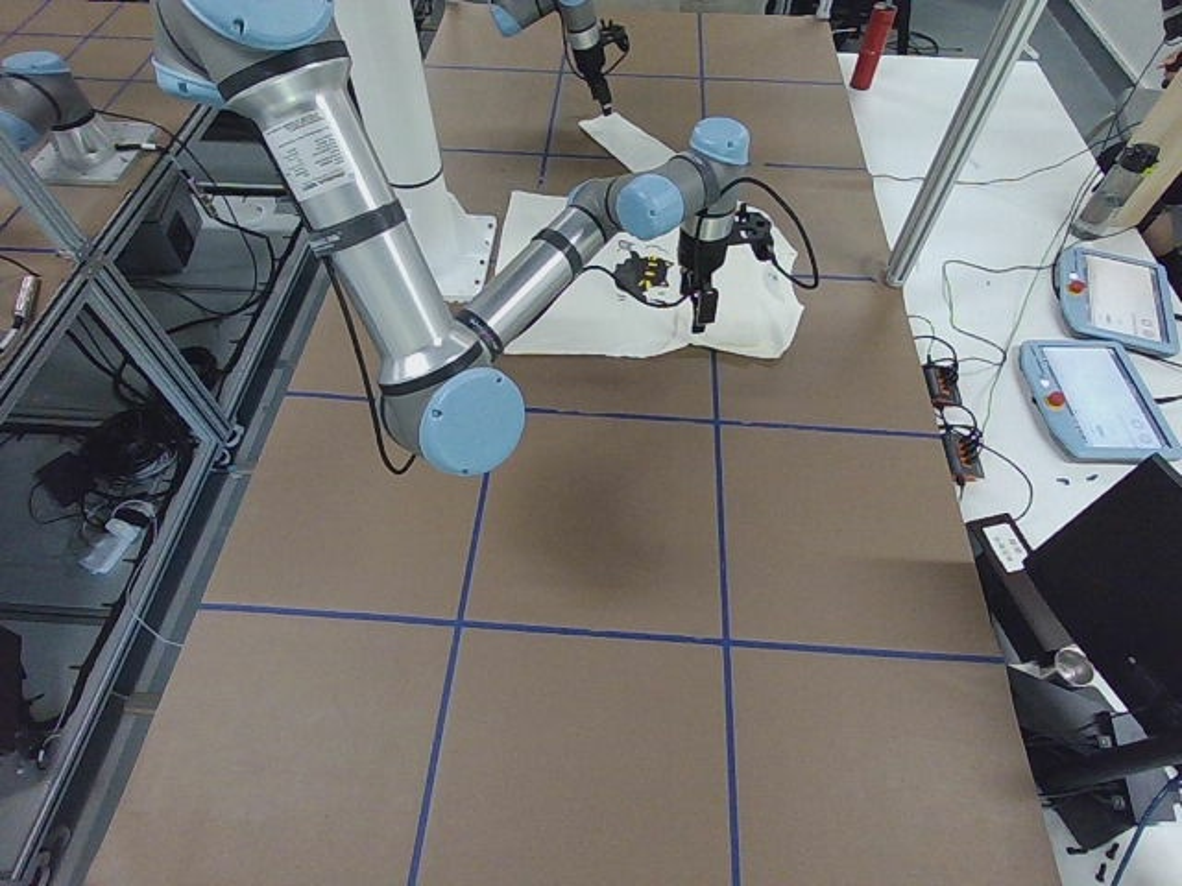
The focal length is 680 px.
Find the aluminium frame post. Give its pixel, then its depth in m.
(1014, 30), 1.019 m
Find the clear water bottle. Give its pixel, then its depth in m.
(1116, 185), 1.628 m
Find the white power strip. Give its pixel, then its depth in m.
(106, 556), 1.843 m
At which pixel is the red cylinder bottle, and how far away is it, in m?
(880, 26), 1.944 m
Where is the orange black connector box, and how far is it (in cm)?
(944, 386), 137.7 cm
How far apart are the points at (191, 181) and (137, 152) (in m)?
0.140
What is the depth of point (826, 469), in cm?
118.1
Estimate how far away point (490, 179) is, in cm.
164.6
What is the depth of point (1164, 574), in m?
0.800
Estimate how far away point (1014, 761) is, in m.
0.912
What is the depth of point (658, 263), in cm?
146.8
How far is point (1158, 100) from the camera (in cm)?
154.7
